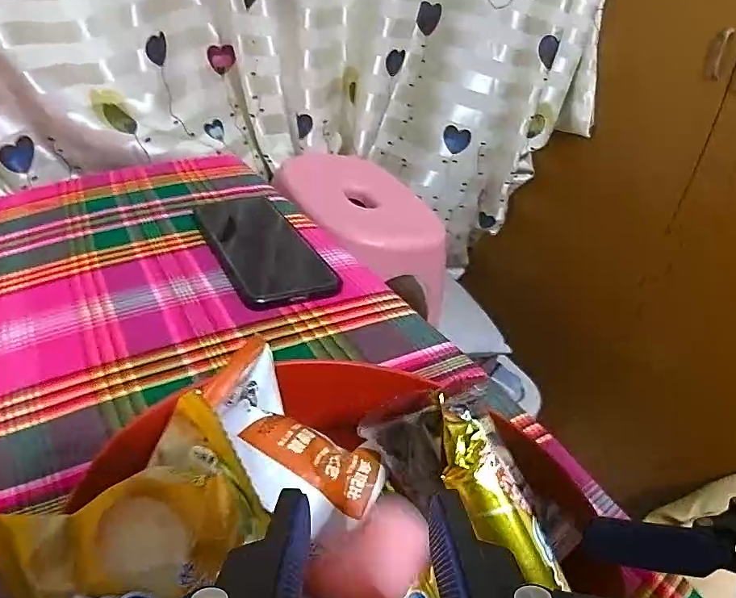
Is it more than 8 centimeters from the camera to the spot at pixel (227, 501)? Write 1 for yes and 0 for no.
1
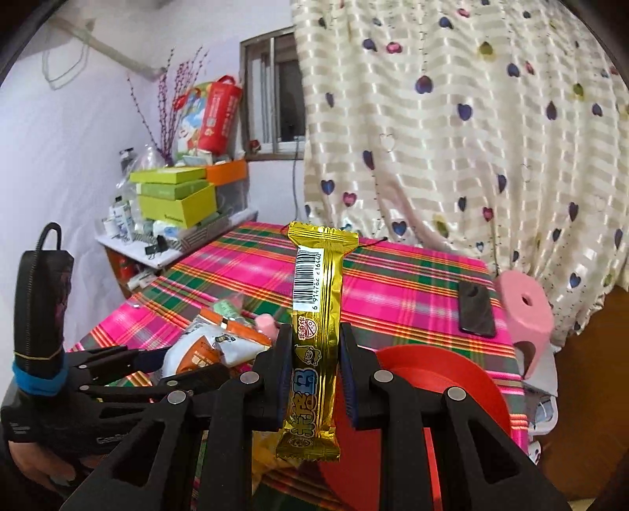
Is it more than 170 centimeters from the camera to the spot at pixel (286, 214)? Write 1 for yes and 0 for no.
0
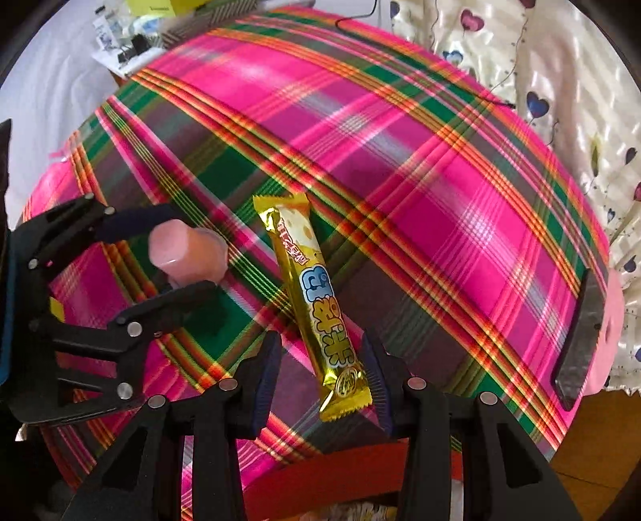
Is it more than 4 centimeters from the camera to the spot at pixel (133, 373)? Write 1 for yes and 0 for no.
1
